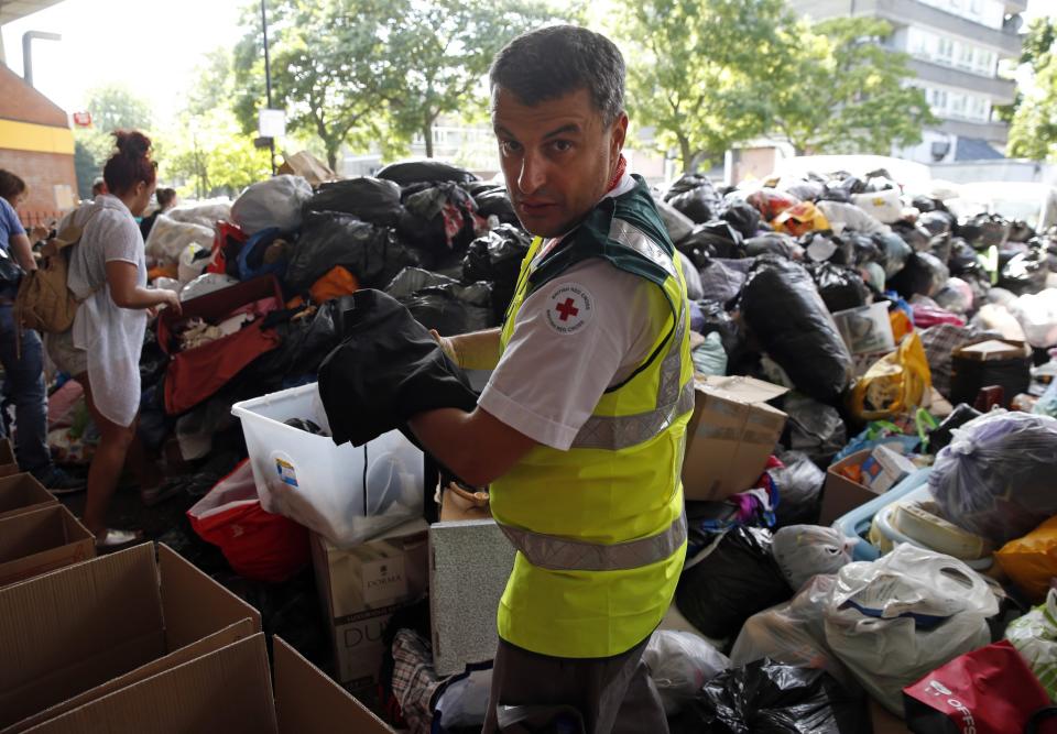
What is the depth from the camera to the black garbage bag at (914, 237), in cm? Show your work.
Edges: (899, 221), (929, 248)
Physical size parallel to the image plane ≈ 37.3 cm
Apparent size = √((929 − 899)² + (248 − 221)²) = 40 px
Focal length ≈ 700 px
Depth = focal length × physical size ÷ apparent size = 700 × 37.3 ÷ 40 = 652.7 cm
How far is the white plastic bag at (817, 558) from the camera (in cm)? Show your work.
Edges: (771, 551), (852, 551)
Physical size parallel to the image plane ≈ 29.1 cm
Apparent size = 852 − 771 = 81 px
Depth = focal length × physical size ÷ apparent size = 700 × 29.1 ÷ 81 = 251.5 cm
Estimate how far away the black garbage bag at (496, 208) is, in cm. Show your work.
Edges: (476, 190), (518, 224)
Physical size parallel to the image plane ≈ 33.1 cm
Apparent size = √((518 − 476)² + (224 − 190)²) = 54 px
Depth = focal length × physical size ÷ apparent size = 700 × 33.1 ÷ 54 = 429.1 cm
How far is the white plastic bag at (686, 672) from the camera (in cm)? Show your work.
Edges: (666, 714), (727, 656)
Physical size parallel to the image plane ≈ 25.2 cm
Apparent size = √((727 − 666)² + (714 − 656)²) = 84 px
Depth = focal length × physical size ÷ apparent size = 700 × 25.2 ÷ 84 = 210.0 cm
